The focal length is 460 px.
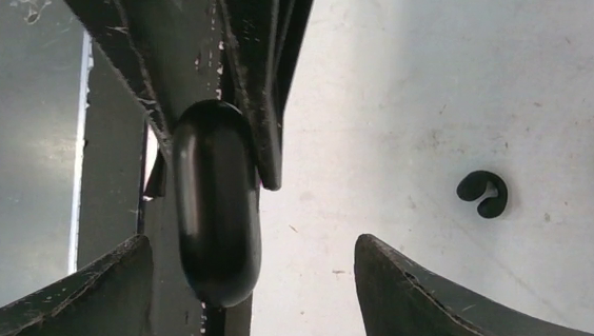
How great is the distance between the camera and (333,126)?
0.292 meters

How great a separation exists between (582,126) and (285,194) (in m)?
0.168

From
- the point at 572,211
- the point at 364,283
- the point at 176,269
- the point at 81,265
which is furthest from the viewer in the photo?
the point at 81,265

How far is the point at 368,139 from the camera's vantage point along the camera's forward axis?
11.20 inches

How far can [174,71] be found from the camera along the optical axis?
152 millimetres

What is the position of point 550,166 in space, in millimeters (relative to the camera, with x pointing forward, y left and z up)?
(254, -134, 0)

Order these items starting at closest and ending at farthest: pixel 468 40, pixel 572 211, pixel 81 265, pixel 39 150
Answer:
pixel 572 211 < pixel 468 40 < pixel 81 265 < pixel 39 150

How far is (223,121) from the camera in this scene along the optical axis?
13.9cm

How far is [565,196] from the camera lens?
25.1 centimetres

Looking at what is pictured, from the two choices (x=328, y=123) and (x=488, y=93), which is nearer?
(x=488, y=93)

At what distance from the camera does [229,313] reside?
1.029 ft

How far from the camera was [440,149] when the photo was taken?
271mm

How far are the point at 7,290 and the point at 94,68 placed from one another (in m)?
0.208

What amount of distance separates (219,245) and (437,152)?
6.93 inches

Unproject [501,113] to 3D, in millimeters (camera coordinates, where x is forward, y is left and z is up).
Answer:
(263, -112, 30)

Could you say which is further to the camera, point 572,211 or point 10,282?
point 10,282

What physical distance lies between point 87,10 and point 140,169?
8.85 inches

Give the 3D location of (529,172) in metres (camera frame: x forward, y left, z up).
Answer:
(0.257, -0.124, -0.003)

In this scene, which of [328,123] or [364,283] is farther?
[328,123]

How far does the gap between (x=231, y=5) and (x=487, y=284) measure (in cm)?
21.5

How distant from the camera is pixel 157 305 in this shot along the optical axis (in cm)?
32.0

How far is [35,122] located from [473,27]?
0.340 metres

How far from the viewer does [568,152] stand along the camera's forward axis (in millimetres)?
252
